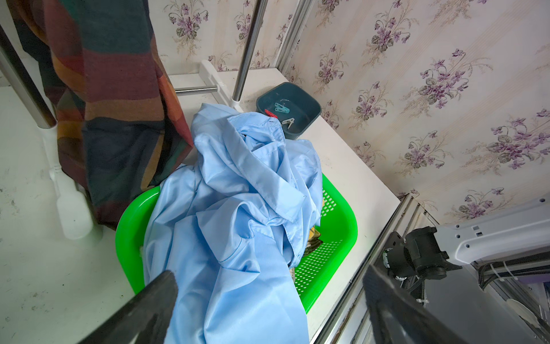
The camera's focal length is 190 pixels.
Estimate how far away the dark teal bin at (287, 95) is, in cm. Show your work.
Actual size ≈ 17.9 cm
Edge pixels: (270, 90), (308, 126)
Size in the image = √((308 − 270)² + (126 − 90)²) = 52 px
Depth = focal length × actual size ÷ size in the image = 190 × 17.9 ÷ 52 = 65.4 cm
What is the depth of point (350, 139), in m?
0.80
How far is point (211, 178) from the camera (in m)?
0.29
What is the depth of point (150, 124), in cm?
22.4
